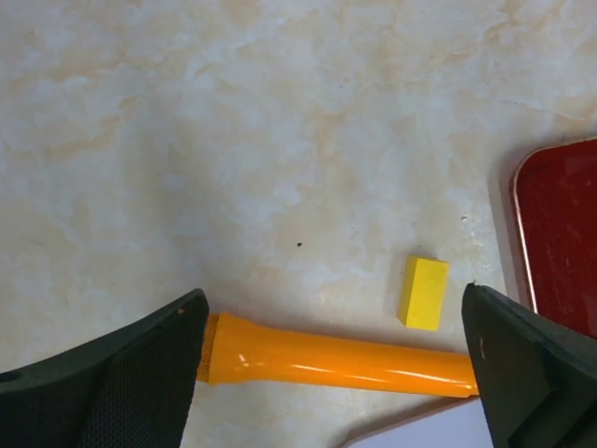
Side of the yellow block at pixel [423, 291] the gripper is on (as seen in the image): left
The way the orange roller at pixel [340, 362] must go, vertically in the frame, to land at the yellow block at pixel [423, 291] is up.
